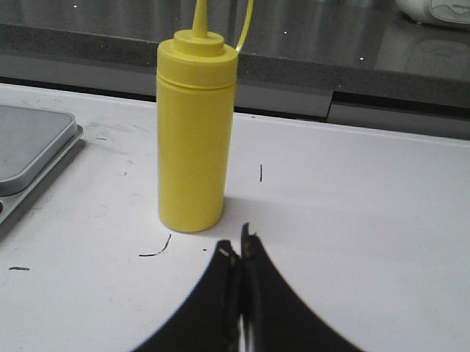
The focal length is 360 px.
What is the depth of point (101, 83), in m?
0.566
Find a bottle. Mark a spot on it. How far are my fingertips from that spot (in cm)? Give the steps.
Where the fingertips would meet: pixel (241, 266), depth ≈ 11.7 cm
Bottle: pixel (194, 140), depth ≈ 28.3 cm
Ahead = object depth - fingertip depth = 28.3 - 11.7 = 16.6 cm
Right of the fingertips ≈ -3.2 cm
Down from the fingertips ≈ -5.3 cm
Distance = sqrt(ahead^2 + right^2 + down^2) = sqrt(16.6^2 + (-3.2)^2 + (-5.3)^2) = 17.7 cm
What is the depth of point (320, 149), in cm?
50.2
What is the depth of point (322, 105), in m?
0.565
